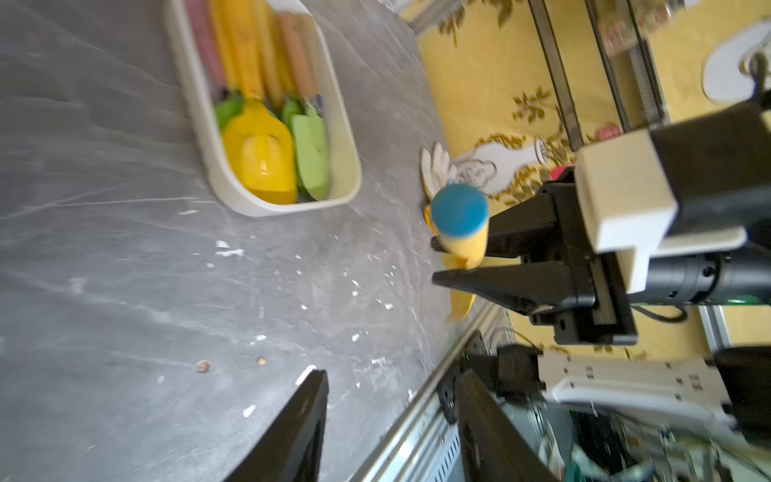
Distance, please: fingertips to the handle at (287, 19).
33.6 centimeters.

